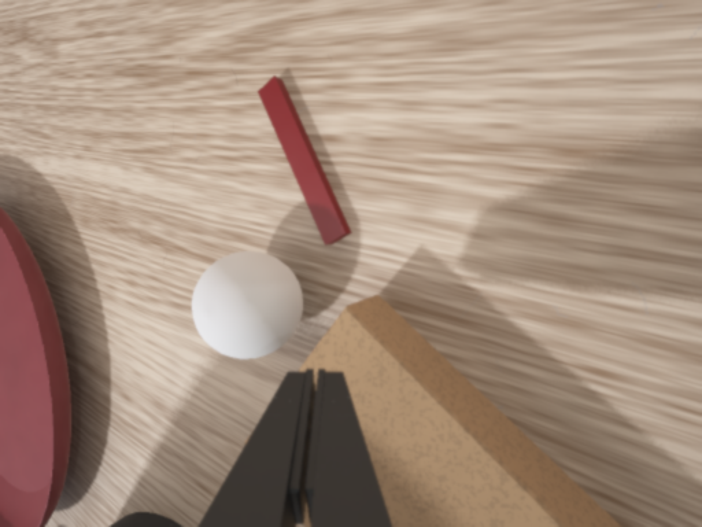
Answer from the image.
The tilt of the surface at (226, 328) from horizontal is 25°.
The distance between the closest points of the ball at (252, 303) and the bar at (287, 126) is 16 mm.
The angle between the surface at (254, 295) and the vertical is 38°.
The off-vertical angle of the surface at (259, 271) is 20°.
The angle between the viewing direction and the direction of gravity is 30°.
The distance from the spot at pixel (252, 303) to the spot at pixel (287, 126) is 69 mm.
